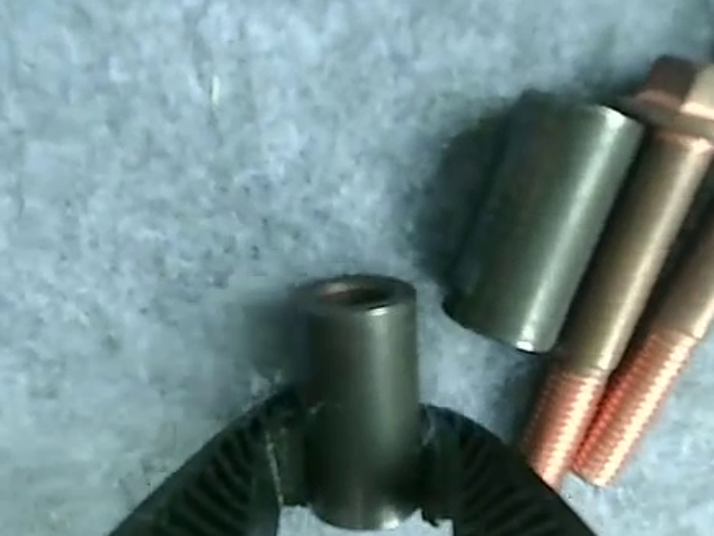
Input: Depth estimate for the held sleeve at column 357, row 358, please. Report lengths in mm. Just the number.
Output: 99
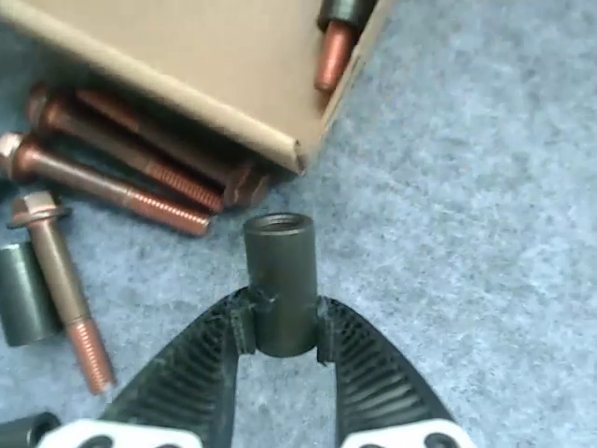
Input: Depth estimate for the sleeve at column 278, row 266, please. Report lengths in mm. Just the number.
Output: 96
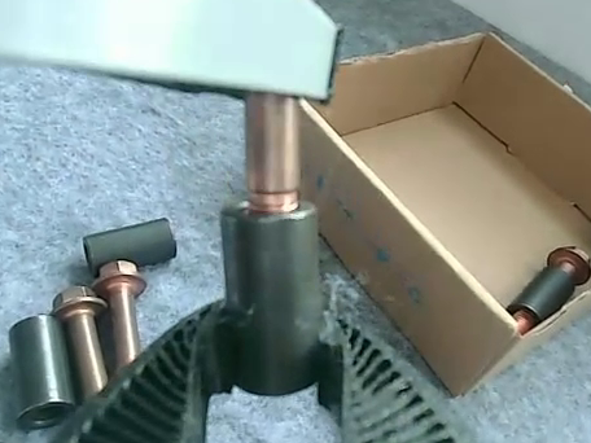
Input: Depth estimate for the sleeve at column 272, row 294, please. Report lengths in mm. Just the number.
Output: 100
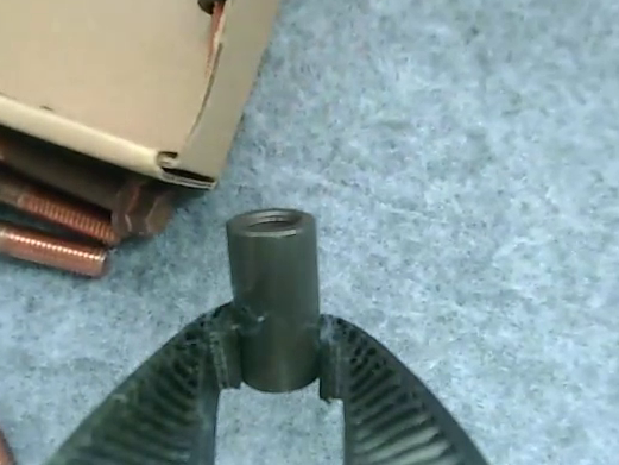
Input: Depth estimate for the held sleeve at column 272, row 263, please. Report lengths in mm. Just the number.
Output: 96
